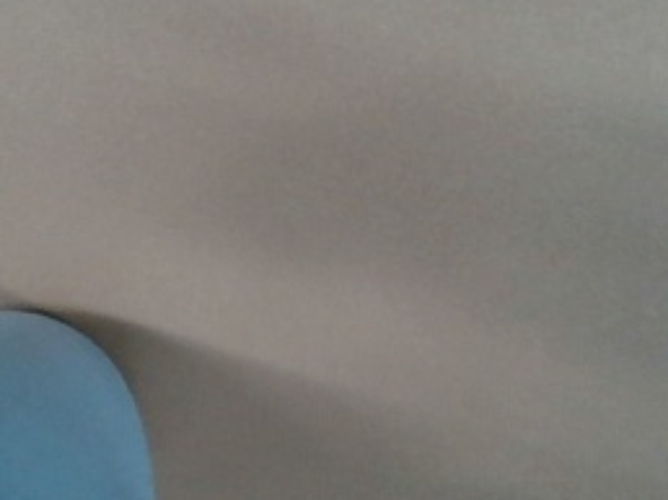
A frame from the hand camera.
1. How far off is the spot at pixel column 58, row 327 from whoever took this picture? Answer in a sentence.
It's 7.9 inches away.
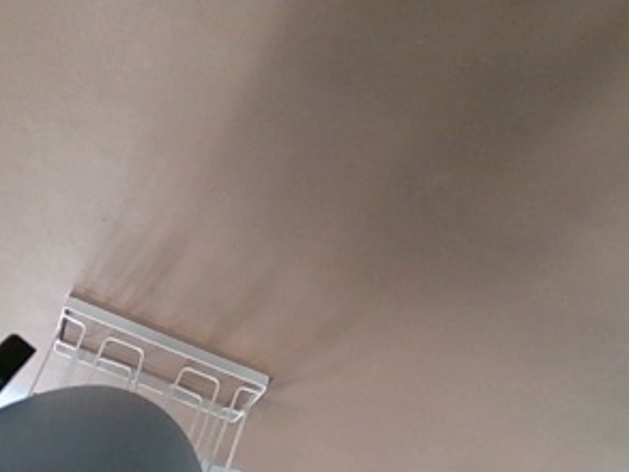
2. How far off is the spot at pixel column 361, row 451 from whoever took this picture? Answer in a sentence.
It's 39.0 inches away.
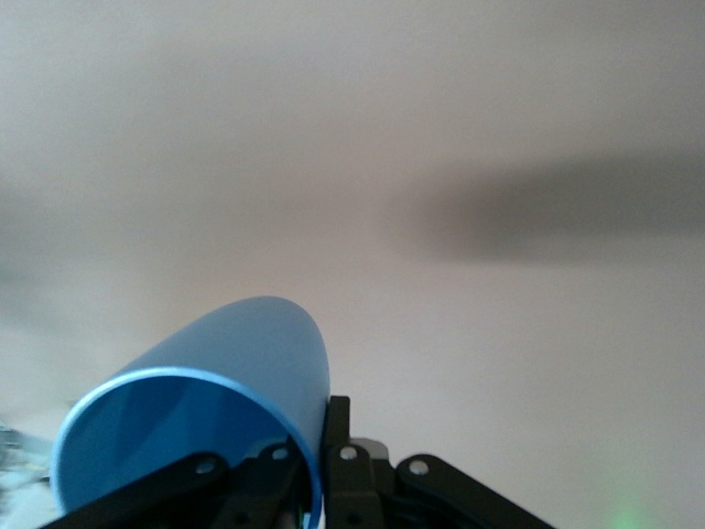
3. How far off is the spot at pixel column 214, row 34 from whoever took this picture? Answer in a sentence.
It's 12.1 inches away.
